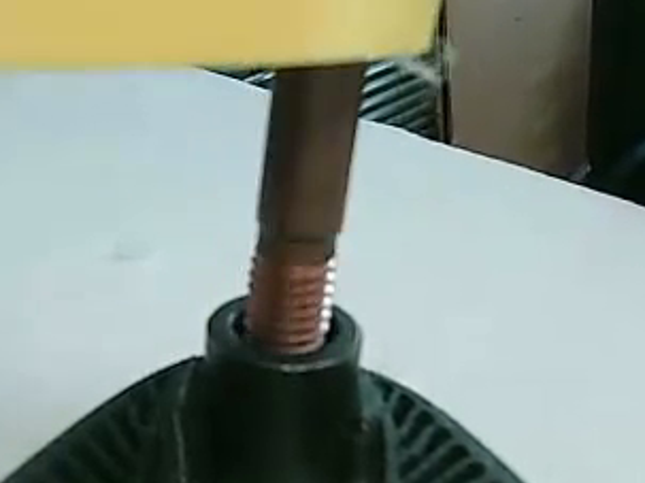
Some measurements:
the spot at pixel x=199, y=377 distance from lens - 13 cm
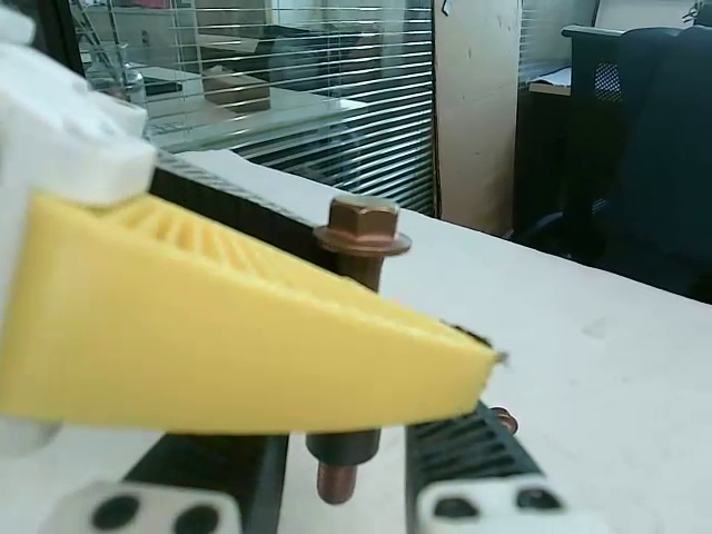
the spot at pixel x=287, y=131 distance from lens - 109 cm
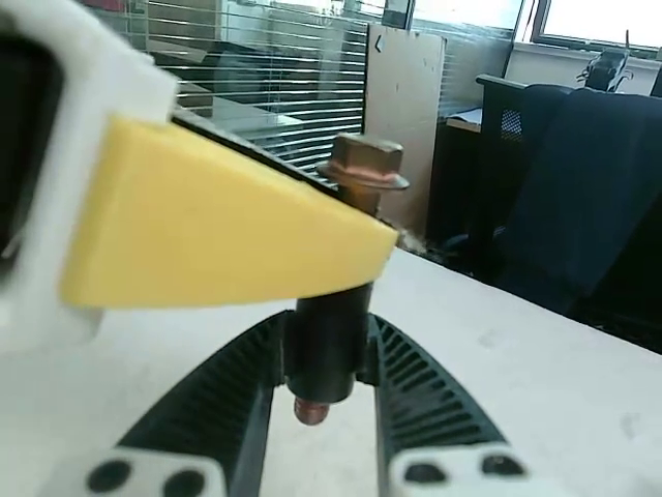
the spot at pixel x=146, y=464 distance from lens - 7 cm
